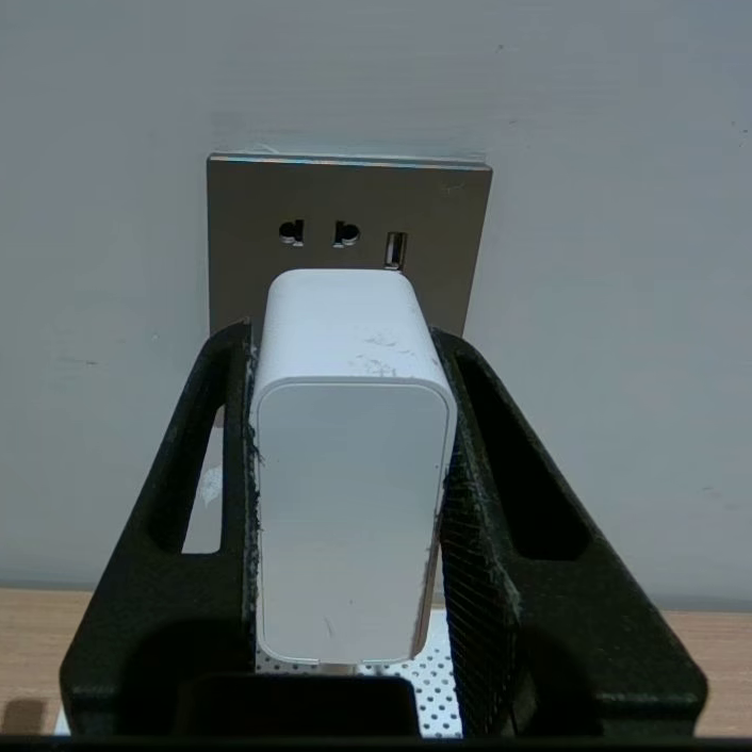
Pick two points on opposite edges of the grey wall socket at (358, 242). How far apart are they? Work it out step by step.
Real size ≈ 8.1 cm
Edges: (206, 240), (479, 245)
Size in pixels = √((479 - 206)² + (245 - 240)²) = 273 px
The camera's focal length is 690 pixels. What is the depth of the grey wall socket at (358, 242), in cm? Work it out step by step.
Depth = focal length · real size / size in pixels = 690 · 8.1 / 273 = 20.5 cm
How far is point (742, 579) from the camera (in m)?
0.278
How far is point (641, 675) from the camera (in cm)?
6.1
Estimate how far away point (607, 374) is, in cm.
23.3
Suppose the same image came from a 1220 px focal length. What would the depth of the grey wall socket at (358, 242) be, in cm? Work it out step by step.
Depth = focal length · real size / size in pixels = 1220 · 8.1 / 273 = 36.2 cm
